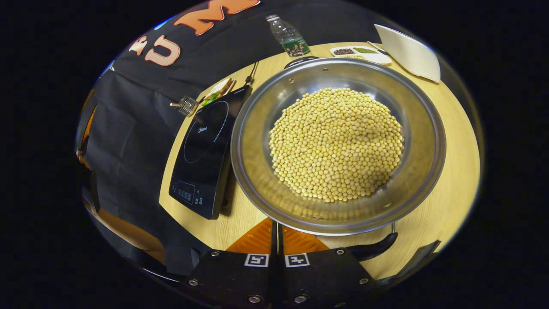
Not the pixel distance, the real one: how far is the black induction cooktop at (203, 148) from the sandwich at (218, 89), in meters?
about 0.302 m

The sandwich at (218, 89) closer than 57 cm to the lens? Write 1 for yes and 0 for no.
1

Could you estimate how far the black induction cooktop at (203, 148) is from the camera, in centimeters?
about 27.1 cm

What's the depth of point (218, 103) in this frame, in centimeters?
about 32.8 cm

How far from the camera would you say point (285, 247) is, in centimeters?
about 8.0 cm

